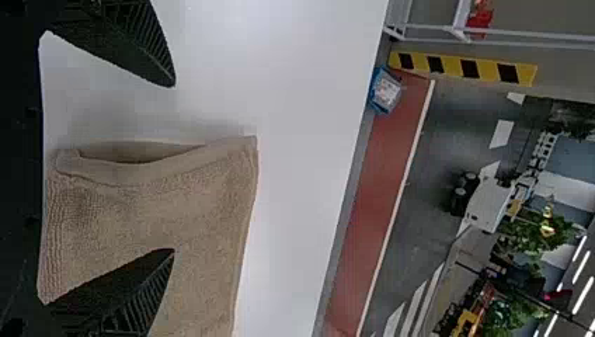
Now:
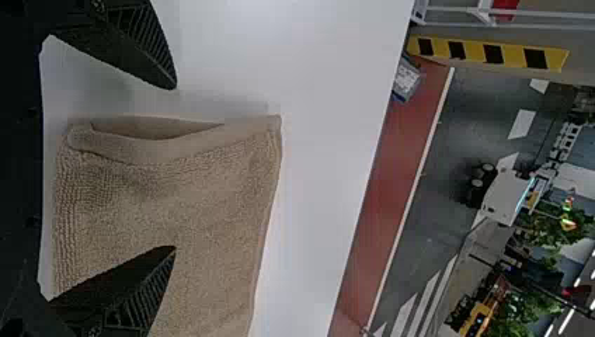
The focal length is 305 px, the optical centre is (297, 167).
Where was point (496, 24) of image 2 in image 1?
[470, 41]
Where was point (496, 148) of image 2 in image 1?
[478, 156]
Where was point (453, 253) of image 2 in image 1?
[440, 261]
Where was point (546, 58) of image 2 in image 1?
[518, 73]
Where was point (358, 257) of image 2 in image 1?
[345, 267]
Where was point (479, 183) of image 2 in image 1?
[462, 191]
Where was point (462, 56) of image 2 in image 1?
[441, 70]
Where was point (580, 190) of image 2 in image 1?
[559, 197]
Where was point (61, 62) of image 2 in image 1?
[50, 93]
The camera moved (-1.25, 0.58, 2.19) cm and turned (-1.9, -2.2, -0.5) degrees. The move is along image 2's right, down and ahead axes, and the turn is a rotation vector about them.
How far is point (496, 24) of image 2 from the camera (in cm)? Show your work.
In image 1: (470, 41)
Lens distortion: small
Without the rotation = (470, 41) rotated by (1.9, 2.2, 0.5) degrees = (490, 28)
Parallax in x = 490 - 496 = -6 px, too small to triangulate
Depth by eye: about 148.6 cm
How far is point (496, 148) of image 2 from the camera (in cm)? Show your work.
In image 1: (478, 156)
Lens distortion: small
Without the rotation = (478, 156) rotated by (1.9, 2.2, 0.5) degrees = (495, 147)
Parallax in x = 495 - 496 = -1 px, too small to triangulate
Depth by eye: about 506.8 cm
